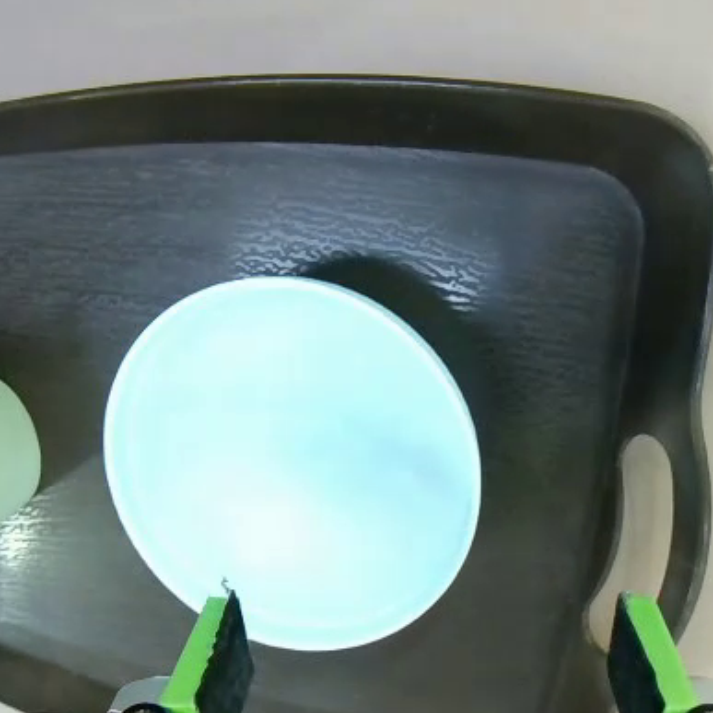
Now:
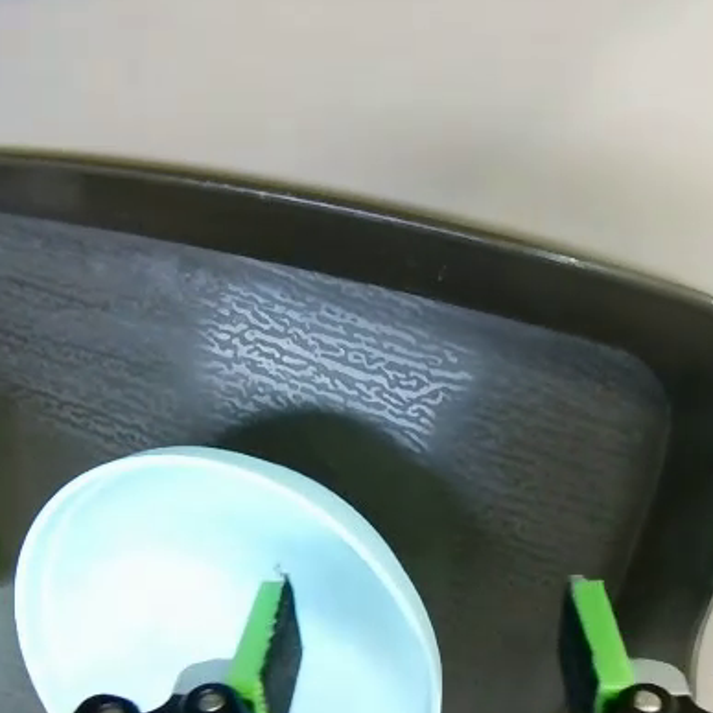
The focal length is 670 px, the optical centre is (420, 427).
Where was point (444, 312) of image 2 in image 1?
[439, 158]
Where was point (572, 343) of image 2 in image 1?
[548, 167]
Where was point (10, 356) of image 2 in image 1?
[72, 268]
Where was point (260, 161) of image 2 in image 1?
[270, 66]
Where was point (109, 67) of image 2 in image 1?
[128, 15]
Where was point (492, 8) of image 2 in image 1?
out of view
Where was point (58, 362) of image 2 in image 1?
[117, 262]
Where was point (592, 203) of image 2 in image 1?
[547, 55]
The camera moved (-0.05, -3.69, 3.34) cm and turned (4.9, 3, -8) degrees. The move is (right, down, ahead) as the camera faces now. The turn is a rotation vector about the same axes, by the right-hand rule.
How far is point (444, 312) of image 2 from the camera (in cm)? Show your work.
Match in image 1: (439, 158)
Lens distortion: too large to triangulate
Depth by eye ≈ 17.5 cm
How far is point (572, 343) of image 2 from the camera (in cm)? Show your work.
Match in image 1: (548, 167)
Lens distortion: too large to triangulate
Depth by eye ≈ 17.3 cm
